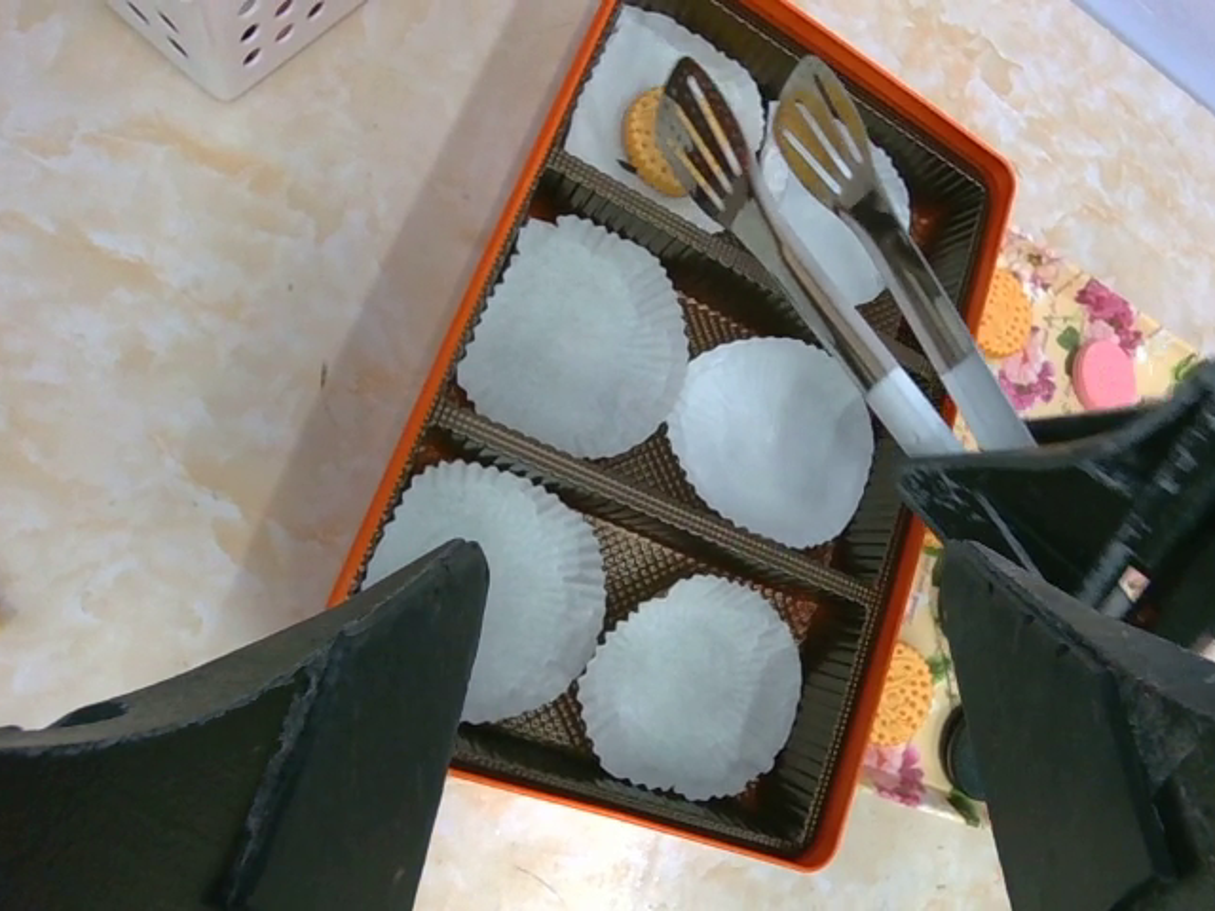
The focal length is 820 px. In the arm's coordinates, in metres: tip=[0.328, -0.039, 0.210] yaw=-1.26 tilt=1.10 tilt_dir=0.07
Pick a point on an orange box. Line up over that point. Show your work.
Orange box: at (834, 589)
Going straight down, the gripper lands at: (504, 580)
Error right in the image ≈ 0.126 m
Error up in the image ≈ -0.003 m
Image right, in the arm's axes = (cos(yaw), sin(yaw)) = (cos(-1.26), sin(-1.26)) = (0.306, -0.952)
Image up, in the arm's axes = (-sin(yaw), cos(yaw)) = (0.952, 0.306)
Move = error right · image right + error up · image up = 0.126 · (0.306, -0.952) + (-0.003) · (0.952, 0.306) = (0.036, -0.121) m
New position = tip + move = (0.328, -0.039) + (0.036, -0.121) = (0.364, -0.160) m
Length of the move = √(0.036² + (-0.121)²) = 0.126 m
Lined up already (within 0.02 m)? 0.126 ≥ 0.02, so no
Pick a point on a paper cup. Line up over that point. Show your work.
Paper cup: at (693, 674)
Going straight down, the gripper lands at: (504, 580)
Error right in the image ≈ 0.082 m
Error up in the image ≈ -0.038 m
Image right, in the arm's axes = (cos(yaw), sin(yaw)) = (cos(-1.26), sin(-1.26)) = (0.306, -0.952)
Image up, in the arm's axes = (-sin(yaw), cos(yaw)) = (0.952, 0.306)
Move = error right · image right + error up · image up = 0.082 · (0.306, -0.952) + (-0.038) · (0.952, 0.306) = (-0.011, -0.090) m
New position = tip + move = (0.328, -0.039) + (-0.011, -0.090) = (0.317, -0.129) m
Length of the move = √((-0.011)² + (-0.090)²) = 0.091 m
Lined up already (within 0.02 m)? 0.091 ≥ 0.02, so no
